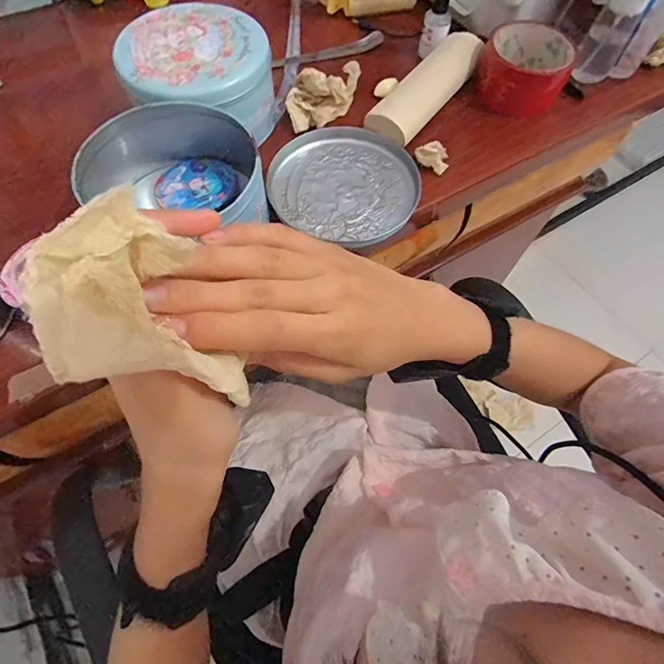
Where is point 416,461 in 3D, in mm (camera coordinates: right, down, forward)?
(76, 117, 369)

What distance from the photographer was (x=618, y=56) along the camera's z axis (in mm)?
436

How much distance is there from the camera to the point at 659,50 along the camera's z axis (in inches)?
17.70

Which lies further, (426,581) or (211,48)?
(211,48)

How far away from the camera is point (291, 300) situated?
180 mm

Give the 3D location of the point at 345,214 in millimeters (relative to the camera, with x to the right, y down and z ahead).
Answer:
(12, -104, 363)

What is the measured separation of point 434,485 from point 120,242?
0.977 ft

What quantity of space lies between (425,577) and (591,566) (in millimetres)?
100

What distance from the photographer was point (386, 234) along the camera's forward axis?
356 mm

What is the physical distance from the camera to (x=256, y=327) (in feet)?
0.532

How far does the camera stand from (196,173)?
36.2cm

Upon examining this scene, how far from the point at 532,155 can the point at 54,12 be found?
0.587 meters

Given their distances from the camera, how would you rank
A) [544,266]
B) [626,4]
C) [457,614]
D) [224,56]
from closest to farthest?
[457,614] → [224,56] → [626,4] → [544,266]

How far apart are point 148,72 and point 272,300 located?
0.282 metres

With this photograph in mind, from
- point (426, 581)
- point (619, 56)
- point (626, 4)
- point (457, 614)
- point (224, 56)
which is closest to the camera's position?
point (457, 614)

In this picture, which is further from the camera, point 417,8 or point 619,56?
point 417,8

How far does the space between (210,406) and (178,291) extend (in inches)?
1.87

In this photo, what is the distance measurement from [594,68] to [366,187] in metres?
0.308

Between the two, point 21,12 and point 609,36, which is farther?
point 21,12

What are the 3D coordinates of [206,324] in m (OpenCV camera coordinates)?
(-0.048, -0.003, 0.157)

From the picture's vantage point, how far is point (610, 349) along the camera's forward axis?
4.353 ft

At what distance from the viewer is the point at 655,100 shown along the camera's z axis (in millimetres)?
473

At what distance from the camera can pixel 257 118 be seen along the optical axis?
14.57 inches
